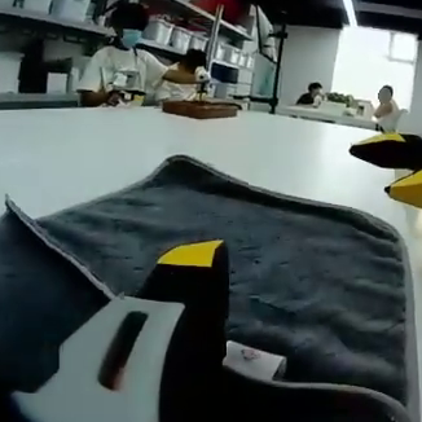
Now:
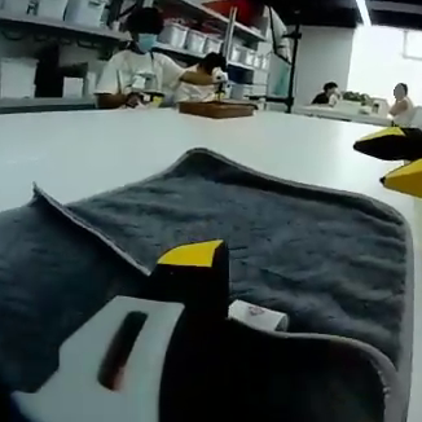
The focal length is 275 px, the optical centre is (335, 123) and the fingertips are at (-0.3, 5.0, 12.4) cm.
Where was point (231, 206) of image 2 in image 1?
[214, 220]
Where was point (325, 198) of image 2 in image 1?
[315, 212]
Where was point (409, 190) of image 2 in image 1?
[416, 202]
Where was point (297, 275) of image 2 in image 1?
[290, 304]
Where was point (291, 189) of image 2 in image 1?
[279, 201]
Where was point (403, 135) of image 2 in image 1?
[403, 141]
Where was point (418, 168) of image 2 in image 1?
out of view
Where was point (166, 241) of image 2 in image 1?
[145, 264]
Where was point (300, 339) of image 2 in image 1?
[302, 390]
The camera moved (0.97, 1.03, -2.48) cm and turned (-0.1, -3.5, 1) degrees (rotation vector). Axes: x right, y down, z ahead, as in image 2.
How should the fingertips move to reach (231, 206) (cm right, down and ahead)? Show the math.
Same point in image 1: (214, 220)
Lens distortion: too large to triangulate
Estimated depth ≈ 28.9 cm
Right of the camera ≈ -12.0 cm
Down from the camera ≈ 9.6 cm
From the fingertips = (right, down, depth) - fingertips = (-12.0, 9.6, 28.9) - (-0.3, 5.0, 12.4) = (-11.7, 4.6, 16.5) cm
Is that point where the fingertips would close? no
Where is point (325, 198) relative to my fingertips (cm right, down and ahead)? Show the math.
Same point in image 1: (315, 212)
Lens distortion: too large to triangulate
Estimated depth ≈ 34.7 cm
Right of the camera ≈ -1.3 cm
Down from the camera ≈ 9.8 cm
From the fingertips = (right, down, depth) - fingertips = (-1.3, 9.8, 34.7) - (-0.3, 5.0, 12.4) = (-1.0, 4.8, 22.3) cm
Is that point where the fingertips would close? no
